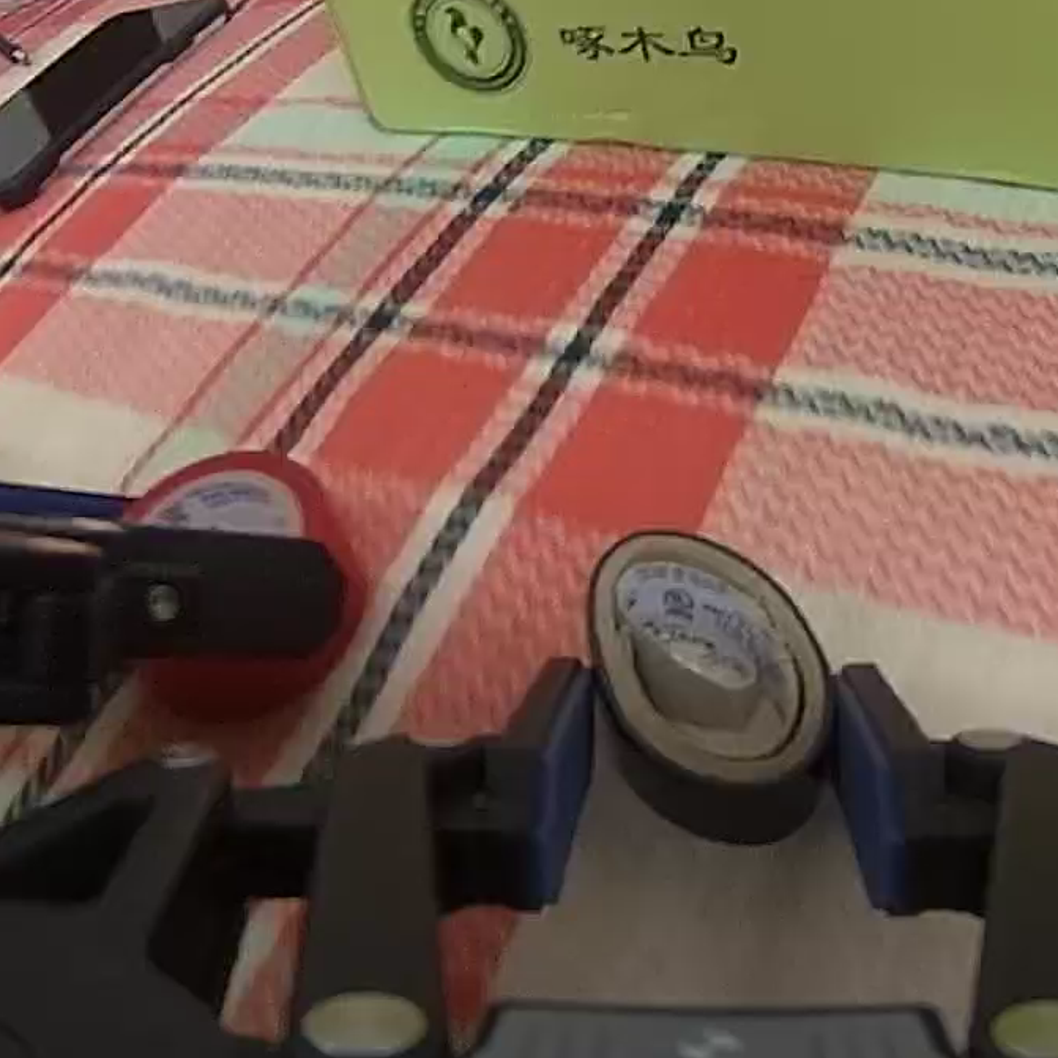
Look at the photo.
(1) As the camera sees it, on which side, right or left, is the black tape roll at (707, 659) free to be touched without a sideways swipe also catching the red roll at (270, 481)?
Solution: Right.
(2) Turned upside down by a half turn, would the image show the black tape roll at (707, 659) in its right half?
Solution: No.
(3) In a y-up frame laid over the photo, is the y component of the offset vector from the black tape roll at (707, 659) toward the red roll at (270, 481) positive or negative?
Solution: Positive.
